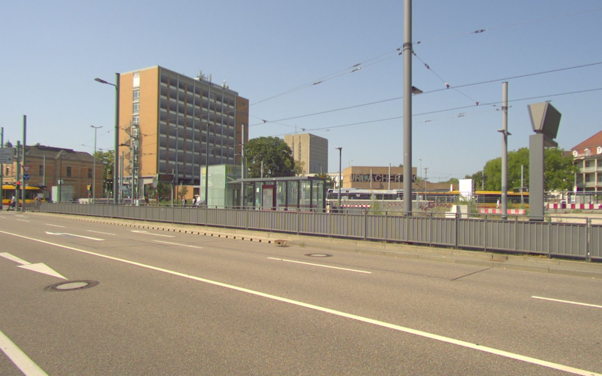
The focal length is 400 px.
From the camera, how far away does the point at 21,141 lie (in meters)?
38.1

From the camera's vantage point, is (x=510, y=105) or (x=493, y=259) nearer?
(x=493, y=259)

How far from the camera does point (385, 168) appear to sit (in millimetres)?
76611

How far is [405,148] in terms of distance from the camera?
11692 mm

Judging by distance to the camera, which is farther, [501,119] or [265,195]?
[265,195]

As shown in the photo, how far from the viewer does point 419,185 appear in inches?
3042

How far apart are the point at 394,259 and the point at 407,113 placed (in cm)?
416

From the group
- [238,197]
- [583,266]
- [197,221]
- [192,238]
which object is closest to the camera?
[583,266]

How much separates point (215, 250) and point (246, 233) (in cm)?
445

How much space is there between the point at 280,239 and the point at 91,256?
666 cm

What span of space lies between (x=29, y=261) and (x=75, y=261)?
3.81ft

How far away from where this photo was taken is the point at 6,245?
1200cm

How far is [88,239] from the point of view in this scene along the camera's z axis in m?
14.3

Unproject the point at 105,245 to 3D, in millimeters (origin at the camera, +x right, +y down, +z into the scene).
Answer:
(-6023, 1722, 12278)

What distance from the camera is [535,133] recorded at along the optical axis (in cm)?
951

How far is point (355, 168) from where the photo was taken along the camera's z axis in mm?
76201

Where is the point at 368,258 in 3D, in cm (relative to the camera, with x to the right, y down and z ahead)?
(180, 181, 1059)

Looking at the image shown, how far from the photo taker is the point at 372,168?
3010 inches

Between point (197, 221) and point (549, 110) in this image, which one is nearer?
point (549, 110)

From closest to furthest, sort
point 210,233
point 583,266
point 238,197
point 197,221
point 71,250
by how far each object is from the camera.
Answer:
point 583,266 < point 71,250 < point 210,233 < point 197,221 < point 238,197

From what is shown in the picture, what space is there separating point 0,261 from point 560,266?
40.6 feet

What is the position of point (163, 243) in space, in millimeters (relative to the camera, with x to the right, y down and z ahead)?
(-4634, 1822, 13459)

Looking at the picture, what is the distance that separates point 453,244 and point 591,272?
123 inches
